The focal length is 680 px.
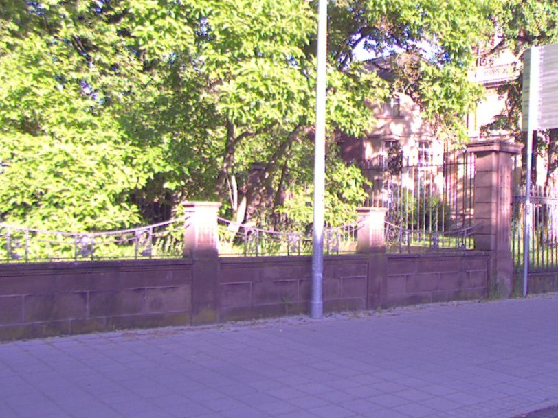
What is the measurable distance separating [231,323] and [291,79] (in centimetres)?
307

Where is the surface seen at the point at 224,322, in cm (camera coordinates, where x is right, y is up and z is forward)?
(-67, -137, 857)

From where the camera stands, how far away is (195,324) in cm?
851

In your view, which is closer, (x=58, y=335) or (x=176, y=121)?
(x=58, y=335)

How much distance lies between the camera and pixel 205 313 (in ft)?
28.6

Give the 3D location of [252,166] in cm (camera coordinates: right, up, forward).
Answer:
(-70, 111, 1851)

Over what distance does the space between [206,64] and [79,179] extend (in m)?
2.88

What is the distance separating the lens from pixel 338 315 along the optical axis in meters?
9.43

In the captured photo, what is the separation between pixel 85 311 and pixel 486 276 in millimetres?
7221

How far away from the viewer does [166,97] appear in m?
12.8

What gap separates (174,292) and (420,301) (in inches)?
173

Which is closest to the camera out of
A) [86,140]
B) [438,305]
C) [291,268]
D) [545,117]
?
[291,268]

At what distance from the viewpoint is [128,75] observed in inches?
956

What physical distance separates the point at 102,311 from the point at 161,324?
29.7 inches

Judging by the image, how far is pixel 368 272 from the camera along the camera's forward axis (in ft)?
34.0

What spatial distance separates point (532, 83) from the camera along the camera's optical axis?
1229 cm

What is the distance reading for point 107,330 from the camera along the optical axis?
791 cm

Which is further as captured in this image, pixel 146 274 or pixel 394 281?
pixel 394 281

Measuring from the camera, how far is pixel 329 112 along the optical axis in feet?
33.1

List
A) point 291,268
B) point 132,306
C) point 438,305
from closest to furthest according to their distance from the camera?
point 132,306
point 291,268
point 438,305

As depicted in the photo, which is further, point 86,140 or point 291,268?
point 86,140

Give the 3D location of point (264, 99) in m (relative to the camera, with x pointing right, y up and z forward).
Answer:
(-0.17, 1.31, 8.53)

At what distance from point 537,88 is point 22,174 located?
906cm
